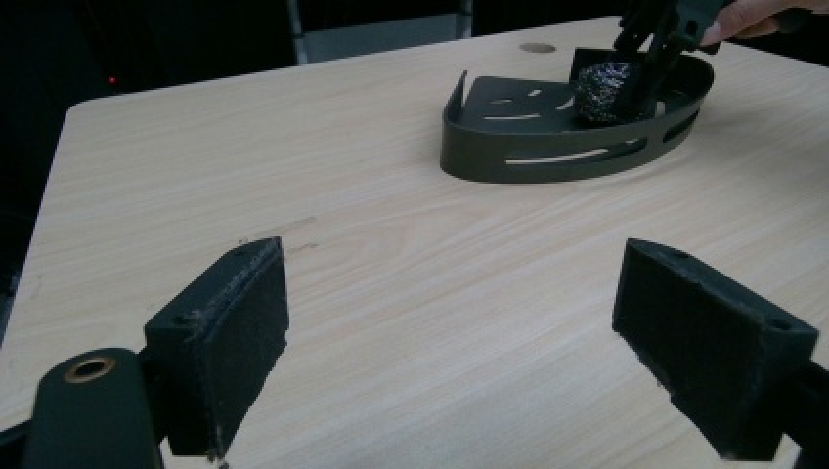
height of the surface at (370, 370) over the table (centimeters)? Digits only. 0.0
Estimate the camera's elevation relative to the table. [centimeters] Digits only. 17.9
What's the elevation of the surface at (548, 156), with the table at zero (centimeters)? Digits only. 1.8
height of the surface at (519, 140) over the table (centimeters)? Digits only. 3.4
